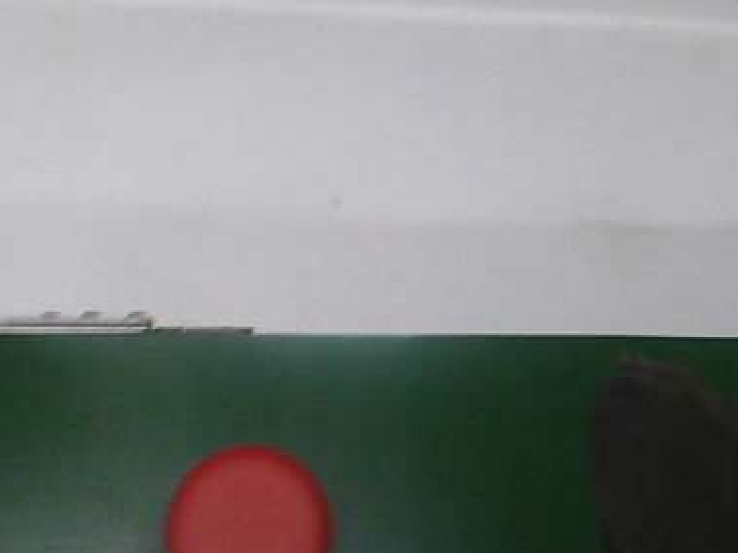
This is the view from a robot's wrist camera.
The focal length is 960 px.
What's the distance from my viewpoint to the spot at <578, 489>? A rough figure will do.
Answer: 0.32 m from the camera.
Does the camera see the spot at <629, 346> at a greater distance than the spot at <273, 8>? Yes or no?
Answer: no
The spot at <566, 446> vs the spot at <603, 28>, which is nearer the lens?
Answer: It looks like the spot at <566, 446> is nearer.
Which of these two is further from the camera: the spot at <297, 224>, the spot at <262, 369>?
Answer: The spot at <297, 224> is deeper.
